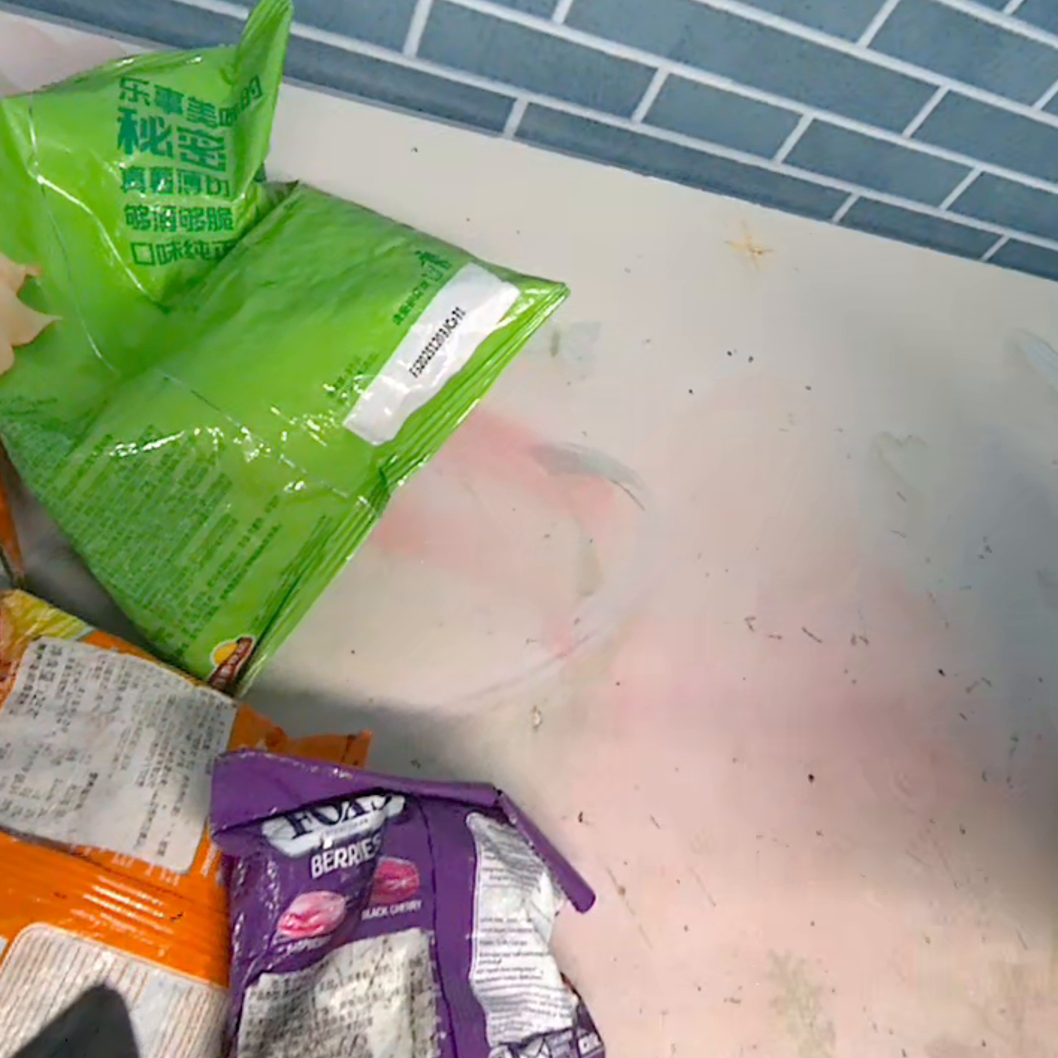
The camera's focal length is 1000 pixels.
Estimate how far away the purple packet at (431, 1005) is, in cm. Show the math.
True size ~ 9.7 cm
Edge pixels: (230, 1006), (584, 1005)
Size in the image = sqrt((584 - 230)**2 + (1006 - 1005)**2) = 354 px
Depth = focal length * true size / size in the image = 1000 * 9.7 / 354 = 27.4 cm
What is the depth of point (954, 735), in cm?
44.7
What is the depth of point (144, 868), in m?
0.252
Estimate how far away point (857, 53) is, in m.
0.526
